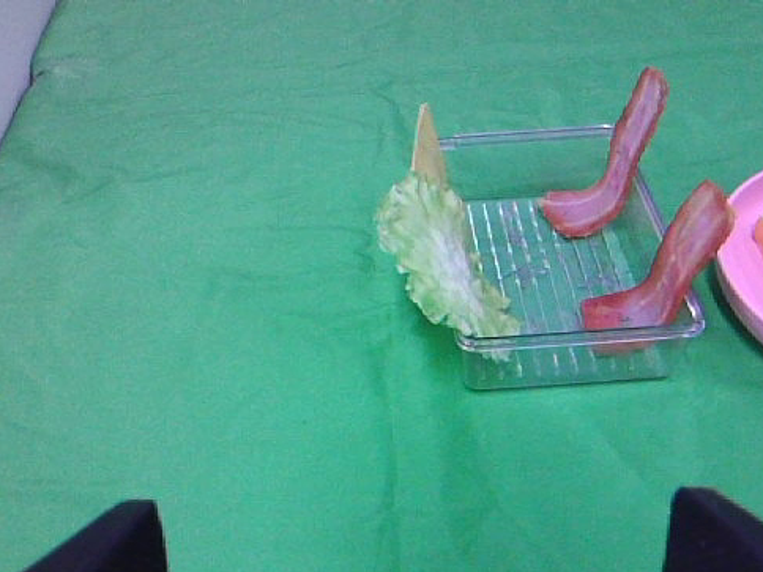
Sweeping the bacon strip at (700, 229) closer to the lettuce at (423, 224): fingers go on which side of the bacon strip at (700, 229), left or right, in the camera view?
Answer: right
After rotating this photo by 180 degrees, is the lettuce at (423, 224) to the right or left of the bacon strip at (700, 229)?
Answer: right
